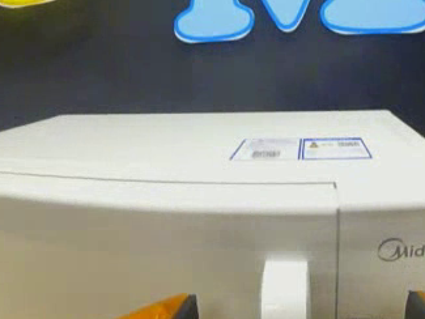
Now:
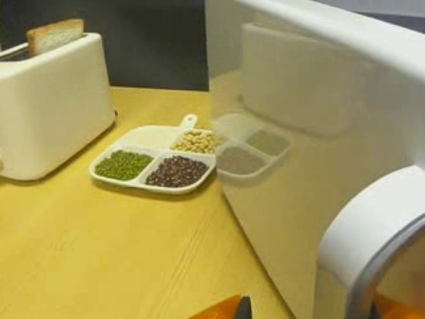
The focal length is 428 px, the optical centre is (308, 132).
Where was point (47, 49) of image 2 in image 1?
out of view
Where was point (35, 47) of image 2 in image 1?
out of view
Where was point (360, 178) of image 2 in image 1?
out of view
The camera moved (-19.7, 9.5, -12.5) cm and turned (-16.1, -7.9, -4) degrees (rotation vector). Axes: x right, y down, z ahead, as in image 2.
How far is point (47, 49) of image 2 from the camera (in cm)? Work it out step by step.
Same point in image 1: out of view, so can't triangulate
Estimated depth ~ 46.5 cm
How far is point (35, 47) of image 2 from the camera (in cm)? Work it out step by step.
Same point in image 1: out of view, so can't triangulate
Estimated depth ~ 44.8 cm
